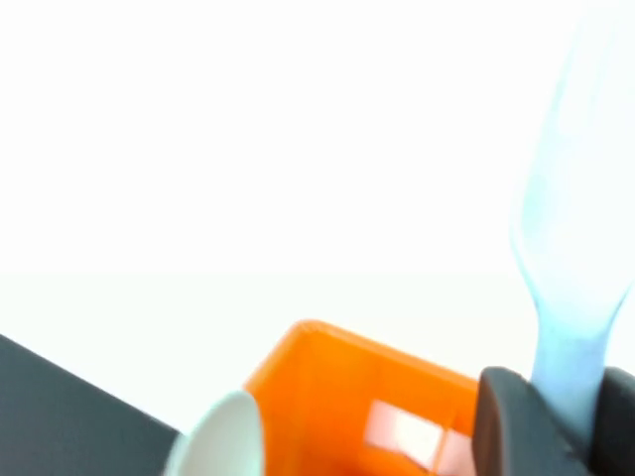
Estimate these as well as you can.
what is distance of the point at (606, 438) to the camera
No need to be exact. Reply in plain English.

I'd say 4in.

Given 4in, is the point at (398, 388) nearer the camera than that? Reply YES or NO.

NO.

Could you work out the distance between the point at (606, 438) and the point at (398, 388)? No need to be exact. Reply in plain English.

The distance is about 5in.

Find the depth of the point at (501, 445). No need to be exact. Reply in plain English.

4in.

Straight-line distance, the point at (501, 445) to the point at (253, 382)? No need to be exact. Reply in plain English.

About 5in, straight-line.

